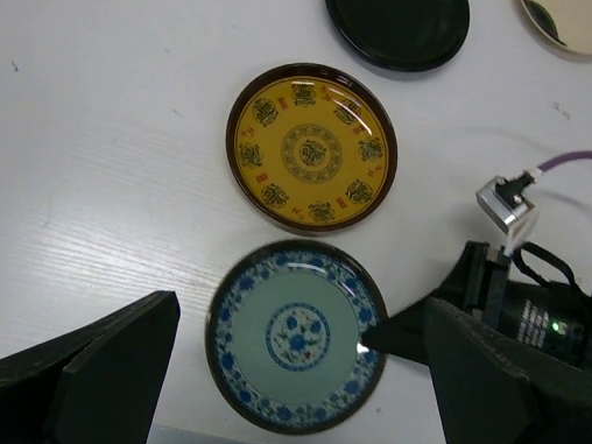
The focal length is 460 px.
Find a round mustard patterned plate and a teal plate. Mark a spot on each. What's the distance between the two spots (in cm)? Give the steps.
Round mustard patterned plate: pixel (309, 139), depth: about 40.3 cm
Teal plate: pixel (288, 360), depth: about 36.9 cm
Difference in the image plane: about 18.8 cm
Depth difference = 40.3 - 36.9 = 3.4 cm
Straight-line distance = sqrt(difference in the image plane^2 + depth difference^2) = sqrt(18.8^2 + 3.4^2) = 19.1 cm
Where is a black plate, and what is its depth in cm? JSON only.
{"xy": [404, 18], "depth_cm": 44.5}
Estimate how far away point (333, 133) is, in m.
0.410
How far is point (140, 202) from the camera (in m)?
0.364
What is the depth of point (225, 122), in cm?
39.0
